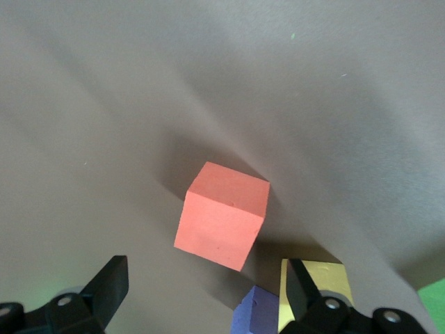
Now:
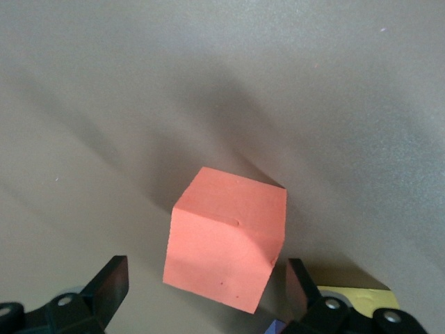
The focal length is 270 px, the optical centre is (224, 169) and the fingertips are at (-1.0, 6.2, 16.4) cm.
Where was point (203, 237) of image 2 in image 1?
[207, 213]
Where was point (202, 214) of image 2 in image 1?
[207, 196]
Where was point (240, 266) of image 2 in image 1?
[232, 236]
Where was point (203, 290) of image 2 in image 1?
[204, 253]
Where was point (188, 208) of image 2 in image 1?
[197, 191]
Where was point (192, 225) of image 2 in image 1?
[200, 204]
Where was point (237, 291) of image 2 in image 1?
[229, 254]
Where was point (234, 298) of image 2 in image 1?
[226, 259]
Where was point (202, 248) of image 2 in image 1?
[206, 222]
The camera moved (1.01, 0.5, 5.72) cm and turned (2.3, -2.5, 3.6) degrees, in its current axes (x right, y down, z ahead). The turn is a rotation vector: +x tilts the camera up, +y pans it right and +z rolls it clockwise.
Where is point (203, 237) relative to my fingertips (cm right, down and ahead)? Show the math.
Same point in image 1: (207, 213)
Lens distortion: small
With the camera's turn undone = (207, 213) rotated by (-2.3, 2.5, -3.6) degrees = (222, 225)
Parallax in x = 222 − 203 = 19 px
Pixels from centre = 222 − 224 = -2 px
Depth = (focal length × move right − pixels from centre × move ahead) / parallax = (270 × 1.01 − (-2) × 5.72) / 19 = (272.7 − (-11.44)) / 19 = 284.14 / 19 = 15.0 cm
Right of the camera = (x − centre x) × depth / focal length = (203 − 224) × 15.0 / 270 = -1.2 cm
Down from the camera = (y − centre y) × depth / focal length = (237 − 169) × 15.0 / 270 = 3.8 cm
Offset = (right, down, depth) − fingertips = (-1.2, 3.8, 15.0) − (-1.0, 6.2, 16.4) = (-0.2, -2.4, -1.4) cm
Between the fingers? no
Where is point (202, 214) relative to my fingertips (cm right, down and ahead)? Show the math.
Same point in image 1: (207, 196)
Lens distortion: small
With the camera's turn undone = (207, 196) rotated by (-2.3, 2.5, -3.6) degrees = (221, 208)
Parallax in x = 221 − 202 = 19 px
Pixels from centre = 221 − 224 = -3 px
Depth = (focal length × move right − pixels from centre × move ahead) / parallax = (270 × 1.01 − (-3) × 5.72) / 19 = (272.7 − (-17.16)) / 19 = 289.86 / 19 = 15.3 cm
Right of the camera = (x − centre x) × depth / focal length = (202 − 224) × 15.3 / 270 = -1.2 cm
Down from the camera = (y − centre y) × depth / focal length = (214 − 169) × 15.3 / 270 = 2.5 cm
Offset = (right, down, depth) − fingertips = (-1.2, 2.5, 15.3) − (-1.0, 6.2, 16.4) = (-0.2, -3.7, -1.1) cm
Between the fingers? no
